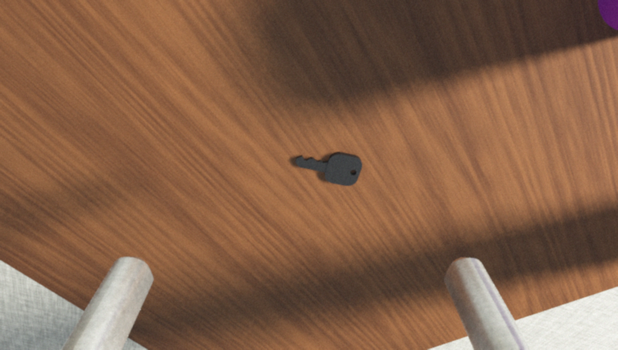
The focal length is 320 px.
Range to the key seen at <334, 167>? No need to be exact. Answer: 7 in.
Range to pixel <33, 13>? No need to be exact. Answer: 6 in.
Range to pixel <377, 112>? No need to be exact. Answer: 7 in.
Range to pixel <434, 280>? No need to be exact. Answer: 10 in.
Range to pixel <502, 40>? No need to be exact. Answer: 6 in.
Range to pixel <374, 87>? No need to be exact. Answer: 7 in.
